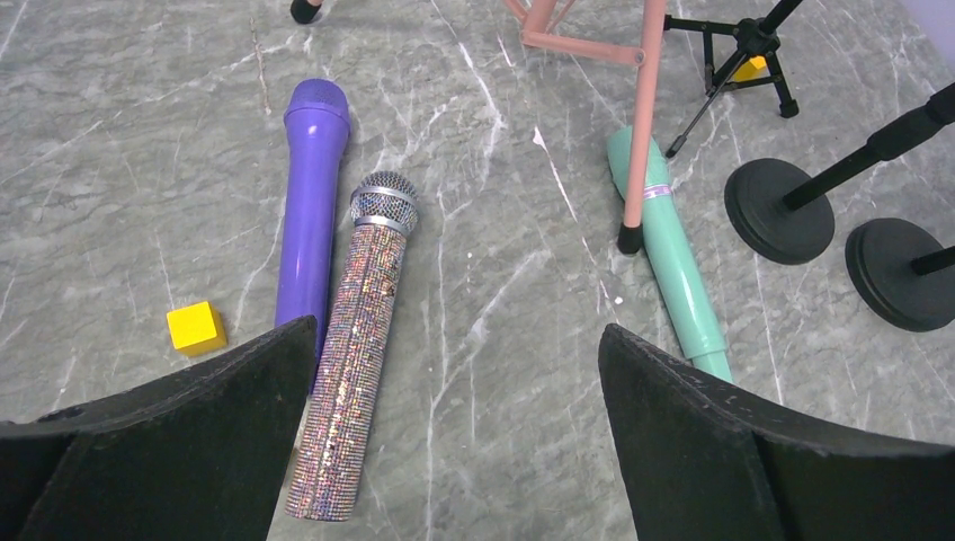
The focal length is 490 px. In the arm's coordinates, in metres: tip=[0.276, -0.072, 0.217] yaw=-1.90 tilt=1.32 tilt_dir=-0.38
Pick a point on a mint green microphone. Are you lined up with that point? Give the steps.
Mint green microphone: pixel (694, 320)
Spot straight below the gripper: (407, 419)
Offset right in the image ≈ 0.214 m
Offset up in the image ≈ 0.078 m
Image right, in the arm's axes = (cos(yaw), sin(yaw)) = (cos(-1.90), sin(-1.90)) = (-0.323, -0.946)
Image up, in the arm's axes = (-sin(yaw), cos(yaw)) = (0.946, -0.323)
Move = offset right × image right + offset up × image up = 0.214 × (-0.323, -0.946) + 0.078 × (0.946, -0.323) = (0.005, -0.228) m
Target = tip + move = (0.276, -0.072) + (0.005, -0.228) = (0.281, -0.300) m
Length of the move = √(0.005² + (-0.228)²) = 0.228 m
Lined up (within 0.02 m)? 0.228 ≥ 0.02, so no
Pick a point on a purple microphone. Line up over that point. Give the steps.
Purple microphone: pixel (317, 115)
Spot straight below the gripper: (407, 419)
Offset right in the image ≈ -0.083 m
Offset up in the image ≈ 0.203 m
Image right, in the arm's axes = (cos(yaw), sin(yaw)) = (cos(-1.90), sin(-1.90)) = (-0.323, -0.946)
Image up, in the arm's axes = (-sin(yaw), cos(yaw)) = (0.946, -0.323)
Move = offset right × image right + offset up × image up = -0.083 × (-0.323, -0.946) + 0.203 × (0.946, -0.323) = (0.219, 0.013) m
Target = tip + move = (0.276, -0.072) + (0.219, 0.013) = (0.495, -0.059) m
Length of the move = √(0.219² + 0.013²) = 0.219 m
Already lined up (within 0.02 m)? 0.219 ≥ 0.02, so no
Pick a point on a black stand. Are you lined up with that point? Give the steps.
Black stand: pixel (777, 203)
Spot straight below the gripper: (407, 419)
Offset right in the image ≈ 0.330 m
Offset up in the image ≈ 0.205 m
Image right, in the arm's axes = (cos(yaw), sin(yaw)) = (cos(-1.90), sin(-1.90)) = (-0.323, -0.946)
Image up, in the arm's axes = (-sin(yaw), cos(yaw)) = (0.946, -0.323)
Move = offset right × image right + offset up × image up = 0.330 × (-0.323, -0.946) + 0.205 × (0.946, -0.323) = (0.087, -0.378) m
Target = tip + move = (0.276, -0.072) + (0.087, -0.378) = (0.363, -0.450) m
Length of the move = √(0.087² + (-0.378)²) = 0.388 m
Lined up (within 0.02 m)? 0.388 ≥ 0.02, so no
